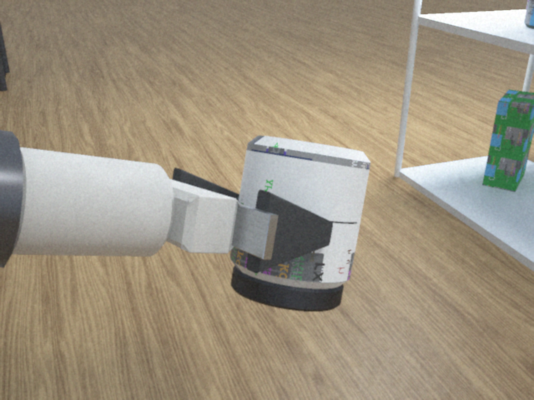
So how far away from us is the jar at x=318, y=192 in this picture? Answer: 0.339 m
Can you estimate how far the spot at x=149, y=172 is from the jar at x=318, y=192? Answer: 0.101 m
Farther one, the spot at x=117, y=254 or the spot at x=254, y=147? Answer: the spot at x=254, y=147
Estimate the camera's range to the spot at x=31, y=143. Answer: 1.245 m
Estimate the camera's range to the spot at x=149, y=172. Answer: 0.297 m
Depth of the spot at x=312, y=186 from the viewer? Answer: 0.338 m
